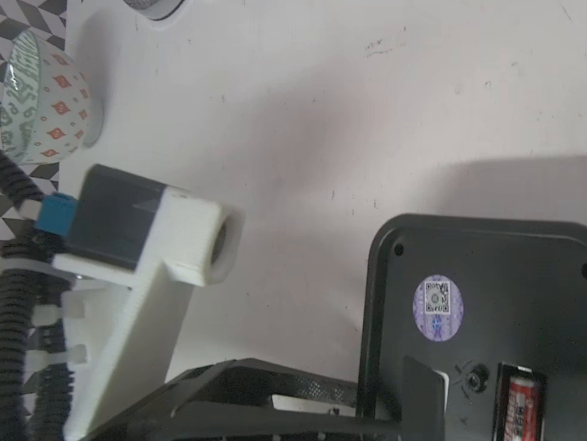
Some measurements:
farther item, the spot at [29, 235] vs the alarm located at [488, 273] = spot at [29, 235]
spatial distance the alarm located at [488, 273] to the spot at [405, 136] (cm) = 9.2
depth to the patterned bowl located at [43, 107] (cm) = 44.9
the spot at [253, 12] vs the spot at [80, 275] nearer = spot at [80, 275]
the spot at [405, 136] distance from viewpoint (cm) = 19.9
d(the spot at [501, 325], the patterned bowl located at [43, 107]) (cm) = 44.7
